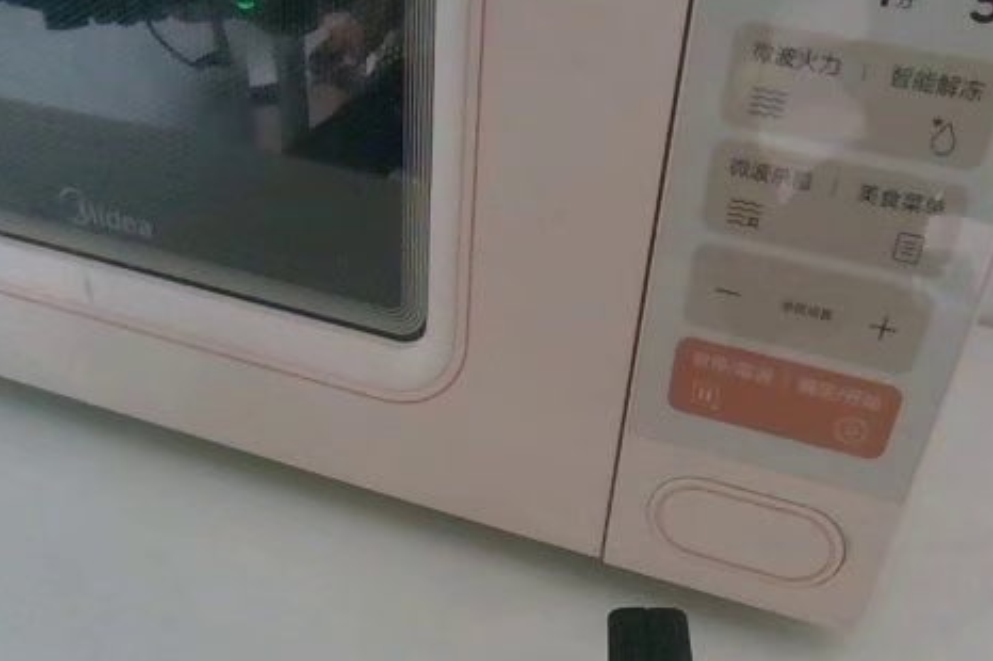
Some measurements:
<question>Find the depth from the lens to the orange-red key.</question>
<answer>224 mm</answer>
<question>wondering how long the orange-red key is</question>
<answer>59 mm</answer>
